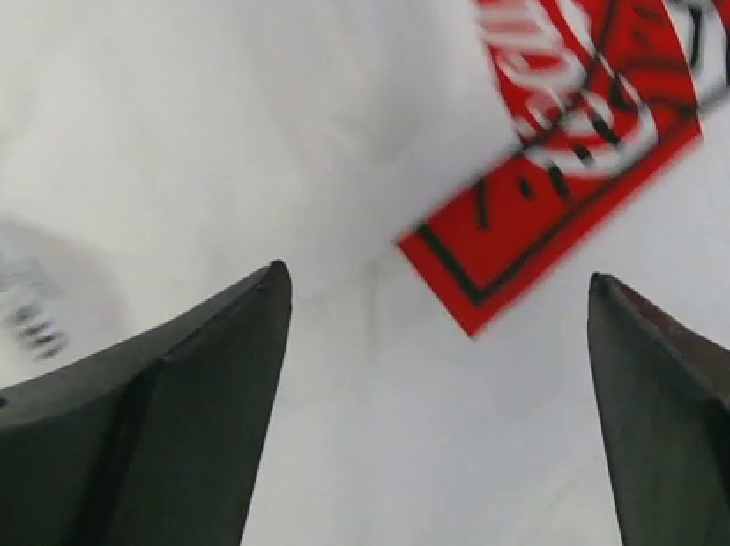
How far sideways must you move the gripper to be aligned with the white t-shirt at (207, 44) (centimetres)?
9.4 cm to the left
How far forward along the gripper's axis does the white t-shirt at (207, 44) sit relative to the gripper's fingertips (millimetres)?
131 mm
